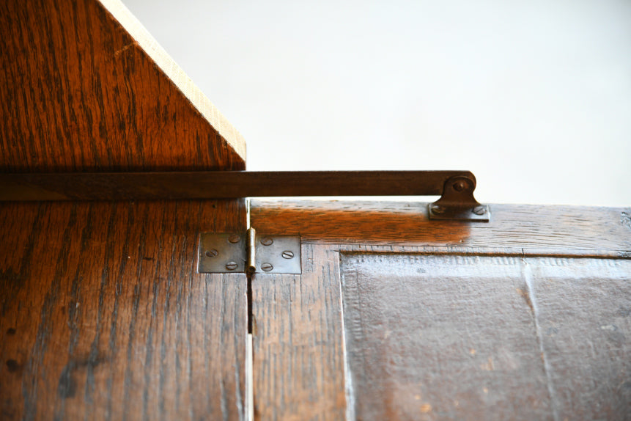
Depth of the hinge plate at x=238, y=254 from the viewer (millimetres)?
Approx. 458 millimetres

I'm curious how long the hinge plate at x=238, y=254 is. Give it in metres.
Approx. 0.064 metres

